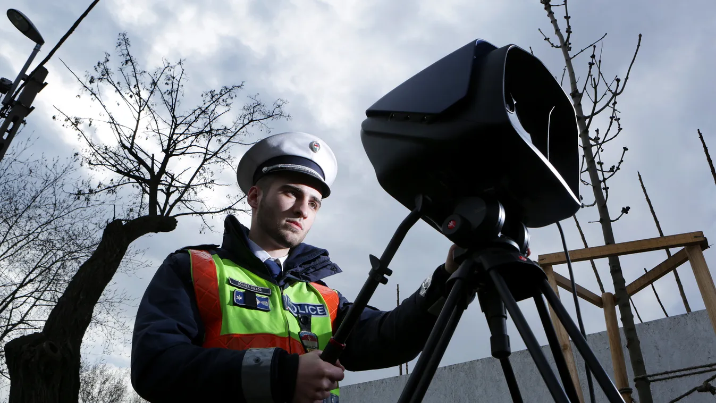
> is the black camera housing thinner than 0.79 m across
yes
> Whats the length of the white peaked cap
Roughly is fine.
I'd guess 0.3 m.
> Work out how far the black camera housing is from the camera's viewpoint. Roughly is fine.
The depth is 1.2 m.
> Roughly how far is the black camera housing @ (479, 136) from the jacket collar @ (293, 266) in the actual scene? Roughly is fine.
Roughly 0.8 m in a straight line.
